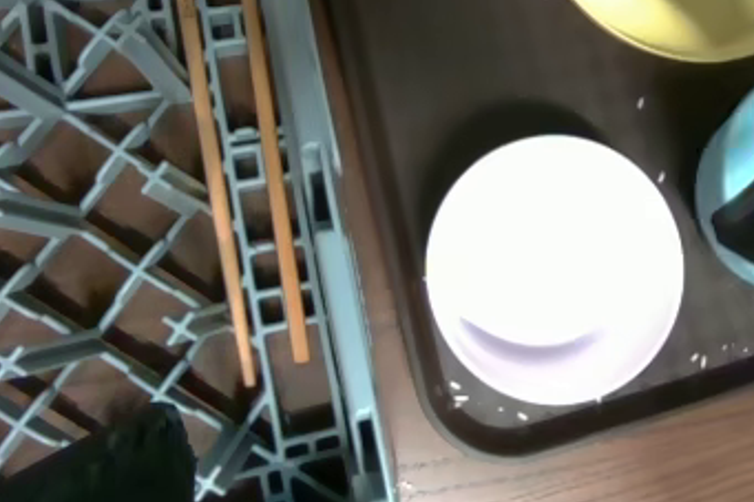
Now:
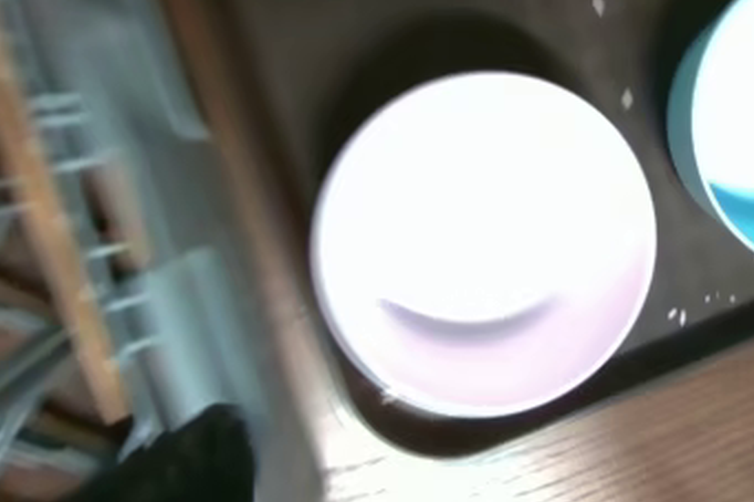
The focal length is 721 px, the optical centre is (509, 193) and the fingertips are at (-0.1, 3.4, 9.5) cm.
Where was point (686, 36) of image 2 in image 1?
[708, 134]
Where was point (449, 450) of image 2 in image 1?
[504, 451]
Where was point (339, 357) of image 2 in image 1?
[427, 360]
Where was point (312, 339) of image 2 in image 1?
[401, 347]
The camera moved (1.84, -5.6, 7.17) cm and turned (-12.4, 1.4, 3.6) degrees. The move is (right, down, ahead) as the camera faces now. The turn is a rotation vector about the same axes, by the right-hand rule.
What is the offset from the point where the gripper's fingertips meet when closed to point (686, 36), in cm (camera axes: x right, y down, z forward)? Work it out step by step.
Same point in image 1: (708, 134)
Lens distortion: small
Corrected for the turn = (708, 134) rotated by (12.4, -1.4, -3.6) degrees = (688, -40)
Parallax in y = -40 − 36 = -76 px
Pixels from centre = -40 − 193 = -233 px
Depth = (focal length × move down − pixels from centre × move ahead) ÷ parallax = (721 × (-5.6) − (-233) × 7.17) ÷ (-76) = (-4037.6 − (-1670.61)) ÷ (-76) = -2366.99 ÷ (-76) = 31.1 cm
Right of the camera = (x − centre x) × depth ÷ focal length = (686 − 509) × 31.1 ÷ 721 = 7.6 cm
Down from the camera = (y − centre y) × depth ÷ focal length = (36 − 193) × 31.1 ÷ 721 = -6.8 cm
Offset = (right, down, depth) − fingertips = (7.6, -6.8, 31.1) − (-0.1, 3.4, 9.5) = (7.7, -10.2, 21.6) cm
Between the fingers? no
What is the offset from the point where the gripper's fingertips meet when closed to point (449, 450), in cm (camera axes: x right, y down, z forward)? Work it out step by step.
Same point in image 1: (504, 451)
Lens distortion: small
Corrected for the turn = (504, 451) rotated by (12.4, -1.4, -3.6) degrees = (498, 286)
Parallax in y = 286 − 450 = -164 px
Pixels from centre = 286 − 193 = 93 px
Depth = (focal length × move down − pixels from centre × move ahead) ÷ parallax = (721 × (-5.6) − 93 × 7.17) ÷ (-164) = (-4037.6 − 666.81) ÷ (-164) = -4704.41 ÷ (-164) = 28.7 cm
Right of the camera = (x − centre x) × depth ÷ focal length = (449 − 509) × 28.7 ÷ 721 = -2.4 cm
Down from the camera = (y − centre y) × depth ÷ focal length = (450 − 193) × 28.7 ÷ 721 = 10.2 cm
Offset = (right, down, depth) − fingertips = (-2.4, 10.2, 28.7) − (-0.1, 3.4, 9.5) = (-2.3, 6.8, 19.2) cm
Between the fingers? no
